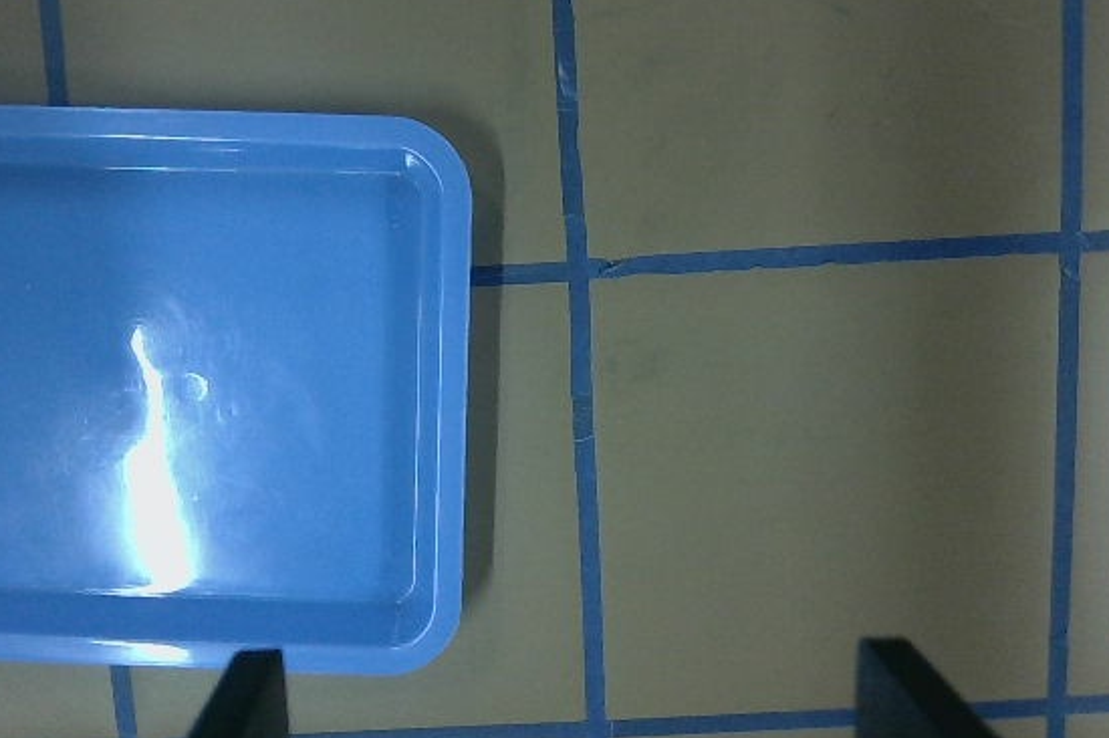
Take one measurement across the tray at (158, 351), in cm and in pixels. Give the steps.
Real span: about 26.3 cm
Edges: (145, 662), (160, 112)
Span in the image = sqrt((160 - 145)^2 + (662 - 112)^2) = 550 px
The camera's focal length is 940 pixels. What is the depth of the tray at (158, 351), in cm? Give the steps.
Depth = focal length * real span / span in the image = 940 * 26.3 / 550 = 44.9 cm
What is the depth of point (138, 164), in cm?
45.2
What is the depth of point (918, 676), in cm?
13.0
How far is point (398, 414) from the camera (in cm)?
46.8
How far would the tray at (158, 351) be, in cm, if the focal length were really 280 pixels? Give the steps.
Depth = focal length * real span / span in the image = 280 * 26.3 / 550 = 13.4 cm
